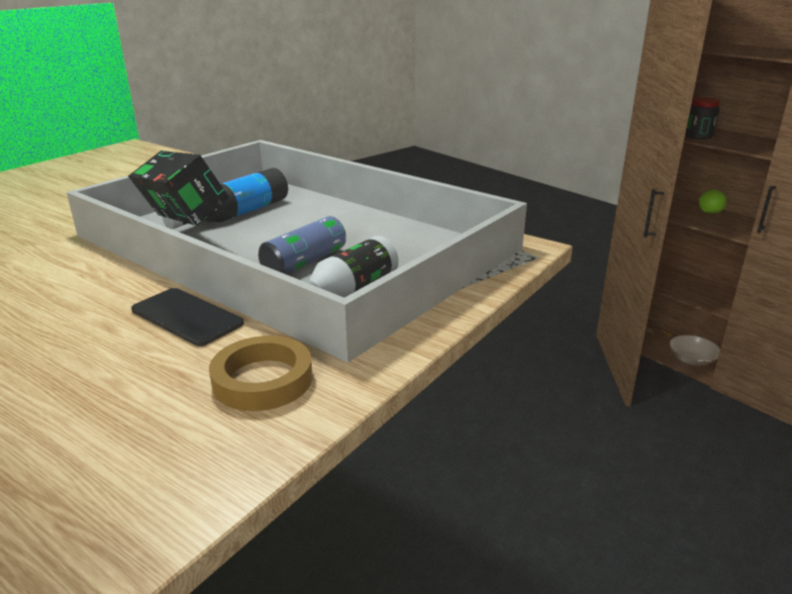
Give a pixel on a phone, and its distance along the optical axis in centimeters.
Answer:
(187, 316), 81.9 centimeters

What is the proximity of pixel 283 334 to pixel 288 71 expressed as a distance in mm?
3667

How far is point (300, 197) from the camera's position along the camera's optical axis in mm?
1221

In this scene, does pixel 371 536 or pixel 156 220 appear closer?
pixel 156 220

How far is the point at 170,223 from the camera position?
1037mm

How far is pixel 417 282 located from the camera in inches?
31.68

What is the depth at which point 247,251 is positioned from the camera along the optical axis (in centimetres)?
100.4

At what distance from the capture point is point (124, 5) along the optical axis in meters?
3.363

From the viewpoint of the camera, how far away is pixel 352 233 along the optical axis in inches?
42.02

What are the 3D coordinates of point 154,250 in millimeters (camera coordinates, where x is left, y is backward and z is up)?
(341, -926, 65)

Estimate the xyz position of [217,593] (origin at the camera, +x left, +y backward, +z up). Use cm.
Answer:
(42.5, -155.5, -70.5)

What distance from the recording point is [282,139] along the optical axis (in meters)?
4.259

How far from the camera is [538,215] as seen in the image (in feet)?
12.213

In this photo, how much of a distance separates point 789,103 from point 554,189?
232.1 centimetres

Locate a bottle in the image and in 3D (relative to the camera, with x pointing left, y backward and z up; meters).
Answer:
[355, 266], at (0.052, -0.841, 0.039)

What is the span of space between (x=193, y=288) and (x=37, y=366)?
223 millimetres

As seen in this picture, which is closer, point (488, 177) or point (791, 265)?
point (791, 265)

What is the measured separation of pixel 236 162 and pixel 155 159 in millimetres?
289

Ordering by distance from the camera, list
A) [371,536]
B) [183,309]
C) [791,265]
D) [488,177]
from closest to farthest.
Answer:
1. [183,309]
2. [371,536]
3. [791,265]
4. [488,177]
